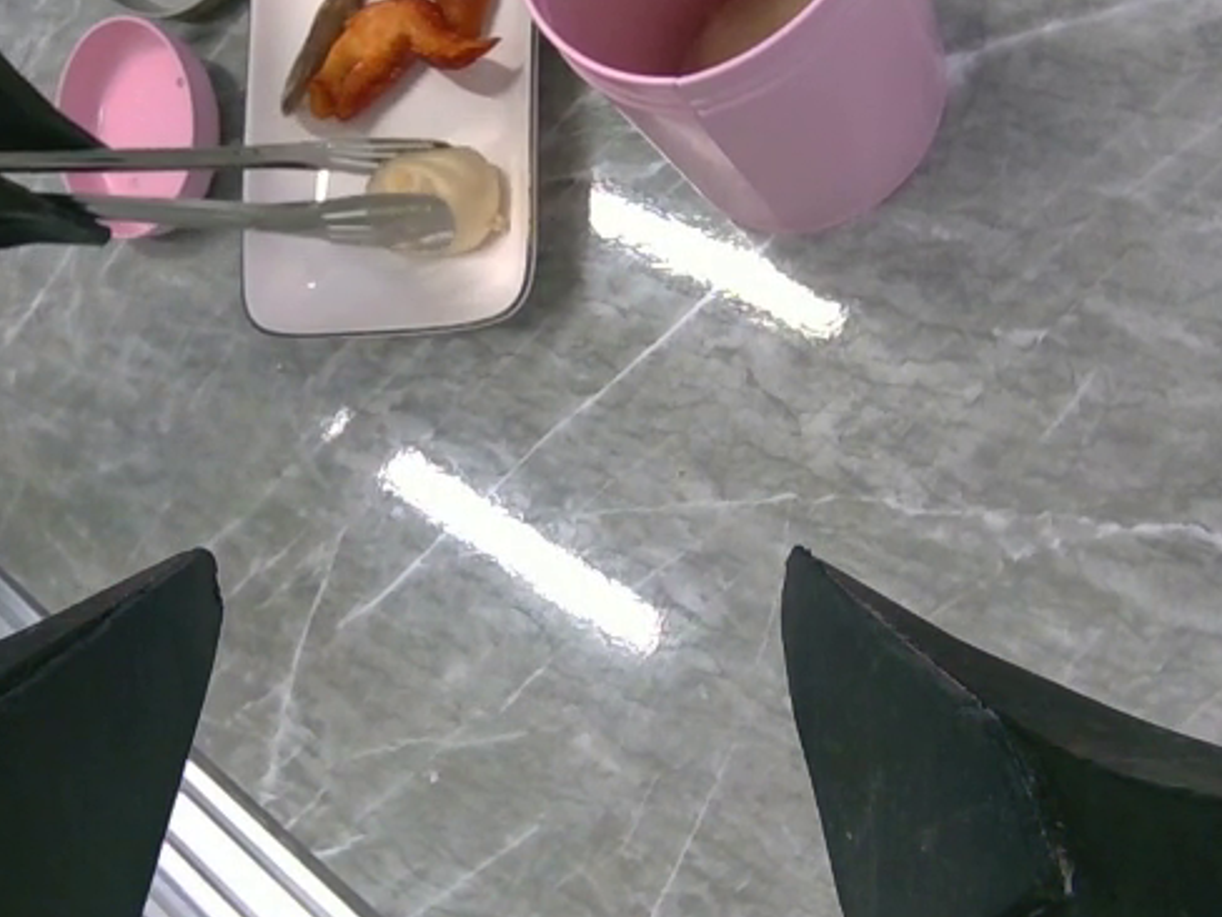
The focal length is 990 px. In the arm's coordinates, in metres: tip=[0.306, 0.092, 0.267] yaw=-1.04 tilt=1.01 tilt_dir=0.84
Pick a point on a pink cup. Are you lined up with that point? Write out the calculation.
Pink cup: at (797, 134)
Going straight down, the gripper lands at: (819, 541)
Offset right in the image ≈ 0.015 m (as if seen from straight overhead; perspective puts the point's pixel left of the landing spot)
Offset up in the image ≈ 0.121 m
Image right, in the arm's axes = (cos(yaw), sin(yaw)) = (cos(-1.04), sin(-1.04)) = (0.506, -0.862)
Image up, in the arm's axes = (-sin(yaw), cos(yaw)) = (0.862, 0.506)
Move = offset right × image right + offset up × image up = 0.015 × (0.506, -0.862) + 0.121 × (0.862, 0.506) = (0.112, 0.048) m
Goal = tip + move = (0.306, 0.092) + (0.112, 0.048) = (0.418, 0.140) m
Length of the move = √(0.112² + 0.048²) = 0.122 m
Lined up (within 0.02 m)? 0.122 ≥ 0.02, so no
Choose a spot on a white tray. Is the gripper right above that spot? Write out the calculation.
White tray: at (306, 289)
Going straight down, the gripper lands at: (819, 541)
Offset right in the image ≈ -0.232 m
Offset up in the image ≈ 0.118 m
Image right, in the arm's axes = (cos(yaw), sin(yaw)) = (cos(-1.04), sin(-1.04)) = (0.506, -0.862)
Image up, in the arm's axes = (-sin(yaw), cos(yaw)) = (0.862, 0.506)
Move = offset right × image right + offset up × image up = -0.232 × (0.506, -0.862) + 0.118 × (0.862, 0.506) = (-0.016, 0.260) m
Goal = tip + move = (0.306, 0.092) + (-0.016, 0.260) = (0.290, 0.352) m
Length of the move = √((-0.016)² + 0.260²) = 0.260 m
Lined up (within 0.02 m)? 0.260 ≥ 0.02, so no
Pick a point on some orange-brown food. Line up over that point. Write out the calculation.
Orange-brown food: at (396, 31)
Going straight down, the gripper lands at: (819, 541)
Offset right in the image ≈ -0.173 m
Offset up in the image ≈ 0.227 m
Image right, in the arm's axes = (cos(yaw), sin(yaw)) = (cos(-1.04), sin(-1.04)) = (0.506, -0.862)
Image up, in the arm's axes = (-sin(yaw), cos(yaw)) = (0.862, 0.506)
Move = offset right × image right + offset up × image up = -0.173 × (0.506, -0.862) + 0.227 × (0.862, 0.506) = (0.108, 0.264) m
Goal = tip + move = (0.306, 0.092) + (0.108, 0.264) = (0.414, 0.356) m
Length of the move = √(0.108² + 0.264²) = 0.285 m
Lined up before the move (within 0.02 m)? 0.285 ≥ 0.02, so no
